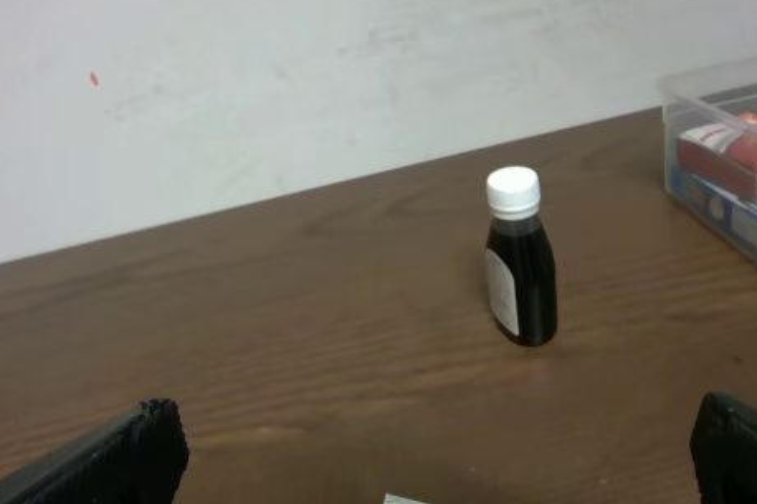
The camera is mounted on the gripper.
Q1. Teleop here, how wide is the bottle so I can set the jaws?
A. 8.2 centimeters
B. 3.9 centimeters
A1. B

